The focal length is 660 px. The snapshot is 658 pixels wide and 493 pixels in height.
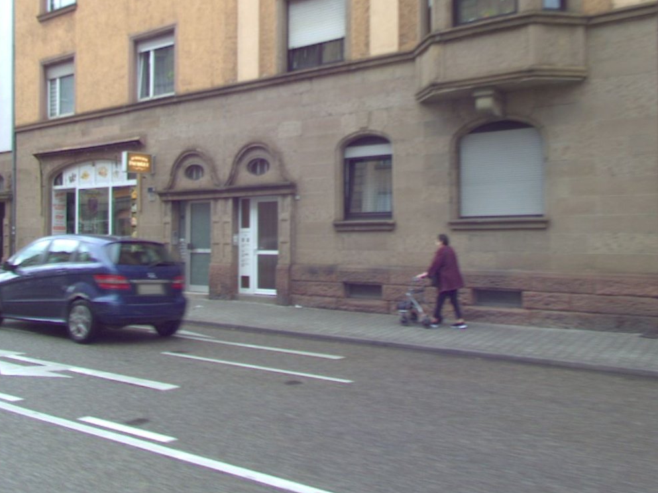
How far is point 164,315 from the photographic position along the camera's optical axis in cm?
864

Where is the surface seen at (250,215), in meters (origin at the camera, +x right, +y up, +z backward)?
(-1.83, 0.70, -15.14)

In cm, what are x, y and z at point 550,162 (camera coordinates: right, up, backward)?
(369, 137, -1133)

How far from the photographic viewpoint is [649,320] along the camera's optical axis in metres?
10.5

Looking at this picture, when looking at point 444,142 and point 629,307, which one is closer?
point 629,307

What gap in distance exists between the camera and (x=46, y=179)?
1942 centimetres

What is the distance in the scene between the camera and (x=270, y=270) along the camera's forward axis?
1642cm

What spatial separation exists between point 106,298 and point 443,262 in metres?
5.52

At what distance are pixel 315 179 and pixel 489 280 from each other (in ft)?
13.9

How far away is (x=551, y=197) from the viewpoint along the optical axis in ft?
37.4

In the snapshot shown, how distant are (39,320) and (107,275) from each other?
1805 mm

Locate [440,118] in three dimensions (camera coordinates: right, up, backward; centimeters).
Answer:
(205, 233, -1242)

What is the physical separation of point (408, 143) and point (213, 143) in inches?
203

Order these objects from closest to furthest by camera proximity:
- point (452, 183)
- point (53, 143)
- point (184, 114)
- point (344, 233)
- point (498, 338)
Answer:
1. point (498, 338)
2. point (452, 183)
3. point (344, 233)
4. point (184, 114)
5. point (53, 143)

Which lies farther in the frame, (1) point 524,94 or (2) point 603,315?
(1) point 524,94

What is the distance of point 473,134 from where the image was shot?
12.3 m

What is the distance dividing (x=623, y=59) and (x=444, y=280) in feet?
14.5

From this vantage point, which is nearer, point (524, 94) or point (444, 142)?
point (524, 94)

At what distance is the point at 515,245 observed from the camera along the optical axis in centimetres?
1171

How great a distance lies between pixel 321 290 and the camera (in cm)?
1383

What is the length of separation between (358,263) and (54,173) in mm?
10923

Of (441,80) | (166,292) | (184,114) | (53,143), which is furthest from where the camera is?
(53,143)

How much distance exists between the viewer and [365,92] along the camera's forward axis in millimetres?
13277
